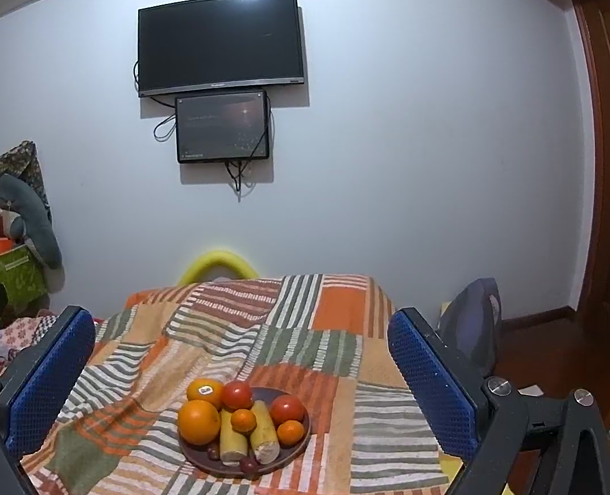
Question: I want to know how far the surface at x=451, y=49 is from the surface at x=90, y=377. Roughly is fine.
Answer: A straight line from the surface at x=451, y=49 to the surface at x=90, y=377 would be 72 inches long.

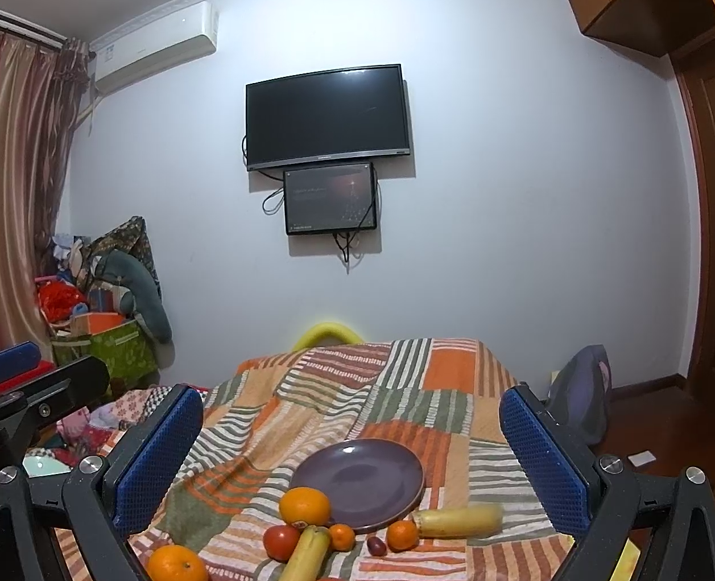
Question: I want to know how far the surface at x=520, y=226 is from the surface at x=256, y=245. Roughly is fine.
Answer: A straight line from the surface at x=520, y=226 to the surface at x=256, y=245 would be 48 inches long.

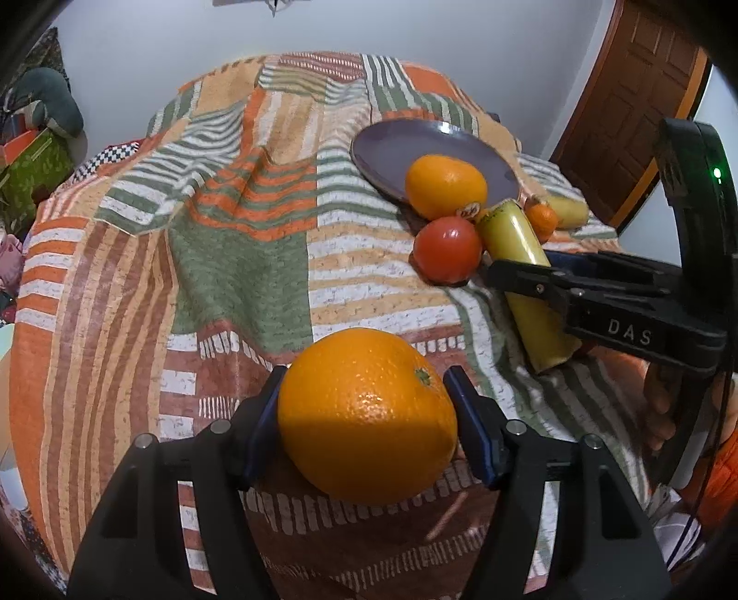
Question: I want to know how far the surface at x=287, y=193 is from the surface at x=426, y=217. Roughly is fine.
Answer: A straight line from the surface at x=287, y=193 to the surface at x=426, y=217 would be 5 inches long.

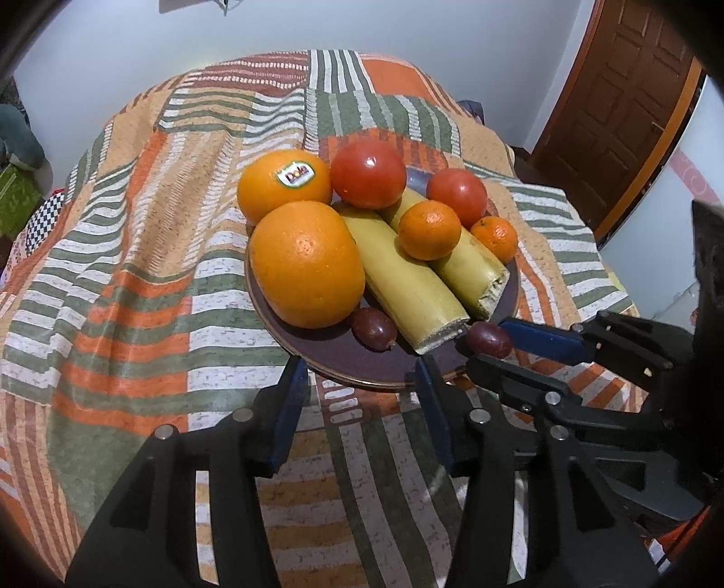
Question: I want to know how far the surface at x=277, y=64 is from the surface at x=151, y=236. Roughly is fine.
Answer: A straight line from the surface at x=277, y=64 to the surface at x=151, y=236 would be 15 inches long.

